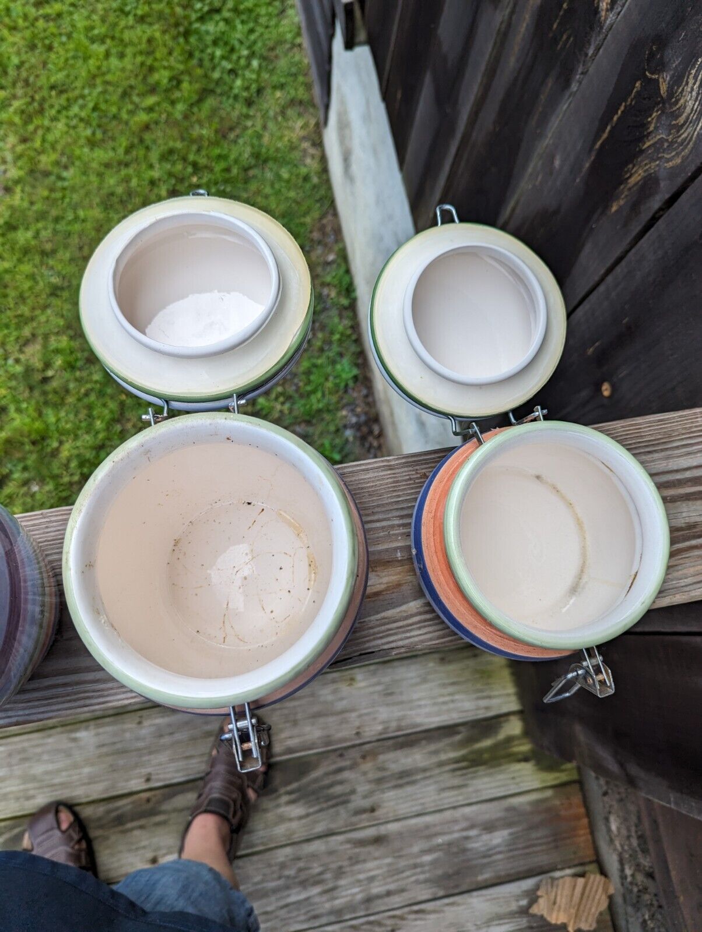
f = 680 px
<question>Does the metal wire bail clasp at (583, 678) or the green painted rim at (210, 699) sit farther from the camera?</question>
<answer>The metal wire bail clasp.</answer>
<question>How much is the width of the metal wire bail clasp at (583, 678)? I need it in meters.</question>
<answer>~0.026 meters.</answer>
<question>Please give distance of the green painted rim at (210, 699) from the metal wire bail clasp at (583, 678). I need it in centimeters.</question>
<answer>~19.5 centimeters.</answer>
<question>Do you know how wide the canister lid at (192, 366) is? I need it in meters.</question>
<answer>~0.115 meters.</answer>
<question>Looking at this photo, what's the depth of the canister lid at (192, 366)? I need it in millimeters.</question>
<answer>~368 millimeters.</answer>
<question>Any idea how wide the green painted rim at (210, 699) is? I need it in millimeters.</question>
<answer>~128 millimeters.</answer>
